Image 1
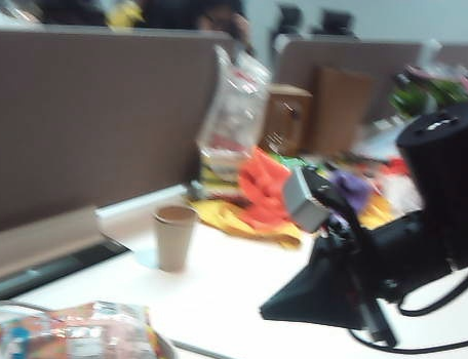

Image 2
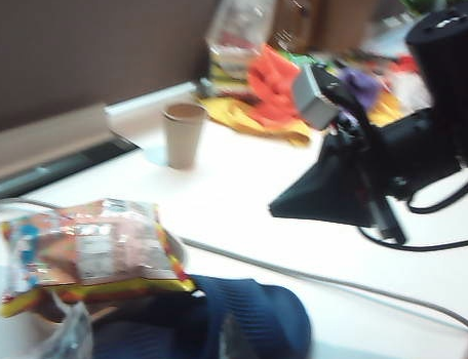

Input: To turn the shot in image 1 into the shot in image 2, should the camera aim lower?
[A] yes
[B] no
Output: A
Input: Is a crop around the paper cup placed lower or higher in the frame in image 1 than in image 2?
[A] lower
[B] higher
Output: A
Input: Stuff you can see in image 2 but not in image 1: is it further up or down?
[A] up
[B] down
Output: B
